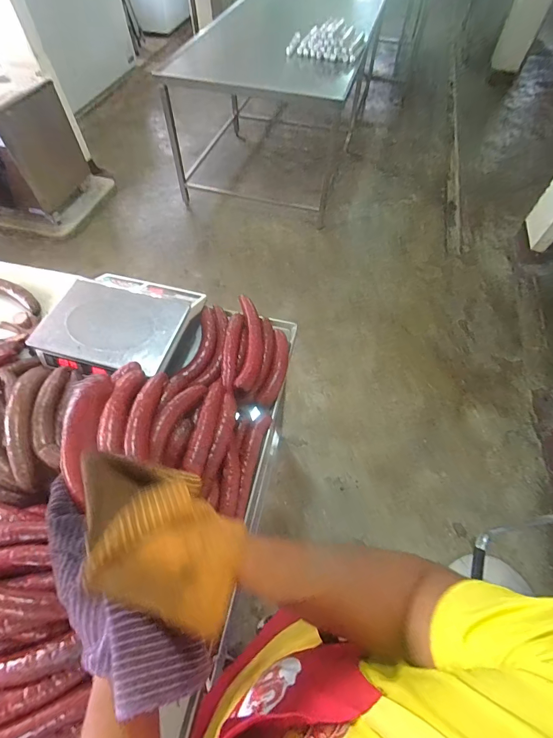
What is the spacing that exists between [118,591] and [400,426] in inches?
63.55

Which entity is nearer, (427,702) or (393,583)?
(427,702)

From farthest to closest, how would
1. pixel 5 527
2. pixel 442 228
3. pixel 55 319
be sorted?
pixel 442 228, pixel 55 319, pixel 5 527

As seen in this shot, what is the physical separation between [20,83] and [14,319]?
1998 mm

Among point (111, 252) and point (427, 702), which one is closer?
point (427, 702)

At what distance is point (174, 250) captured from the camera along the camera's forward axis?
230.9cm

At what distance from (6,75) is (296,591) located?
2914 mm

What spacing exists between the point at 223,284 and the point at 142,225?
0.821 meters

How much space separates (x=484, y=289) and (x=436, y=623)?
253.5cm

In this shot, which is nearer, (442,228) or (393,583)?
(393,583)

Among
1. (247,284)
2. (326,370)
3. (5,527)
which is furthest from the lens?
(247,284)

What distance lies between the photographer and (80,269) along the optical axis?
220.3 cm

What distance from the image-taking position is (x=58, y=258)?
2.221m

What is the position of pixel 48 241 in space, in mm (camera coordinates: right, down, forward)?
(-1518, -848, 2307)

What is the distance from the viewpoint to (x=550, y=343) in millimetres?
2040

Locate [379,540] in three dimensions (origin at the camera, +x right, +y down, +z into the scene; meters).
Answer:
(0.425, 0.709, 1.432)

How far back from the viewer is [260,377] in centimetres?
83.1

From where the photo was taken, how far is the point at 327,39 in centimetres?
191.8

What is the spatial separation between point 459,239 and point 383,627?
263.4cm

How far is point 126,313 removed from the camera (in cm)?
87.1

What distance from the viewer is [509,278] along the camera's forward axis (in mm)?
2298

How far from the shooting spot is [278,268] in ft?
7.249

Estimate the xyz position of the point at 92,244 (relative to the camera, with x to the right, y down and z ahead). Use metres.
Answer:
(-1.195, -0.807, 2.256)
